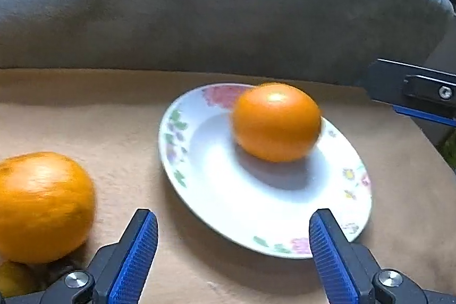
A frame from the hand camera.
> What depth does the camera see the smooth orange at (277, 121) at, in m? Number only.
0.252
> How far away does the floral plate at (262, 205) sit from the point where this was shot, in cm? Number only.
24.3
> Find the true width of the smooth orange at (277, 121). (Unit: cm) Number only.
7.4
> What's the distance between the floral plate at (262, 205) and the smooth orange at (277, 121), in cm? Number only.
6.5
